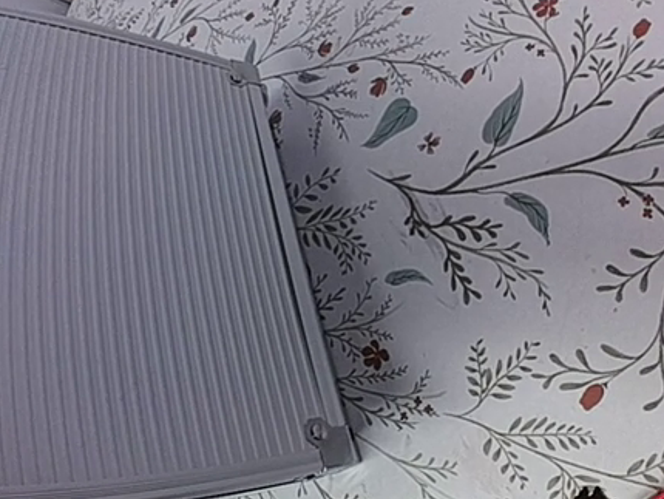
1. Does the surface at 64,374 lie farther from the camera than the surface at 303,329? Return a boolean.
false
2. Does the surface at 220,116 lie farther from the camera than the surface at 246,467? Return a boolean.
true
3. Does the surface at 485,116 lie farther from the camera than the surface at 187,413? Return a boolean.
true
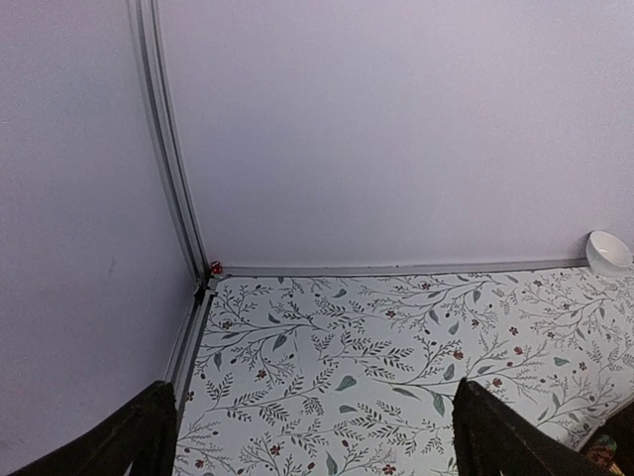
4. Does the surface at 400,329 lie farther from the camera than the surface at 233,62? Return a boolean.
true
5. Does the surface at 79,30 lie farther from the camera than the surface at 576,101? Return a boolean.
false
